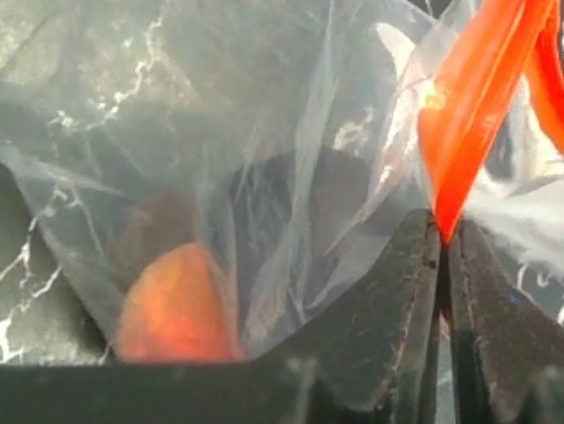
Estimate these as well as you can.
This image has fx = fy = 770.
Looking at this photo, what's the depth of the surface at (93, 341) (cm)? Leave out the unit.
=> 36.7
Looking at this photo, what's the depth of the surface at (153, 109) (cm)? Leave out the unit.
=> 36.4
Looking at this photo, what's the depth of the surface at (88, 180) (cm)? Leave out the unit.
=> 35.7
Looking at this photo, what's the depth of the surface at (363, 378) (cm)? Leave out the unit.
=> 7.4
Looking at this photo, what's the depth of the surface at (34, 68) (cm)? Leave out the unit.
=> 34.4
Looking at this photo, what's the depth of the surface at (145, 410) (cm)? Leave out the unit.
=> 3.5
